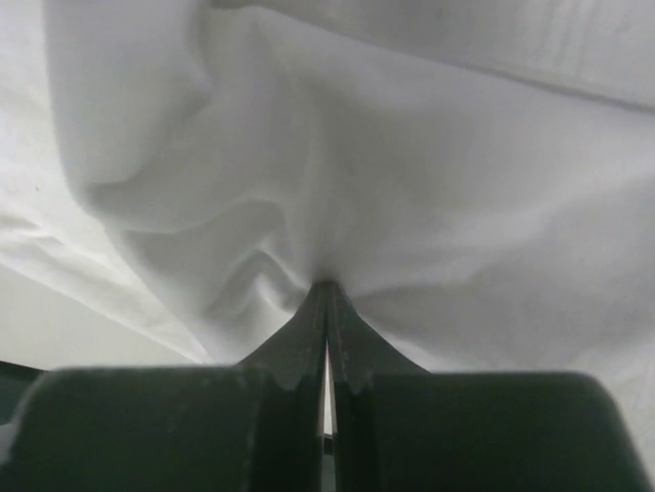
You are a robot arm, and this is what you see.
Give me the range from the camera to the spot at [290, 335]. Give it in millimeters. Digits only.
109

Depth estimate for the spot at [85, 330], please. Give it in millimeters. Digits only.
233

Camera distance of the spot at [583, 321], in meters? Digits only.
0.15

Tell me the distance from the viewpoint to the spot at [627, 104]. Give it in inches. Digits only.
4

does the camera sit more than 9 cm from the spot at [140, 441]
no

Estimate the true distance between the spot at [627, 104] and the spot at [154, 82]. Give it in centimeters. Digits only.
14

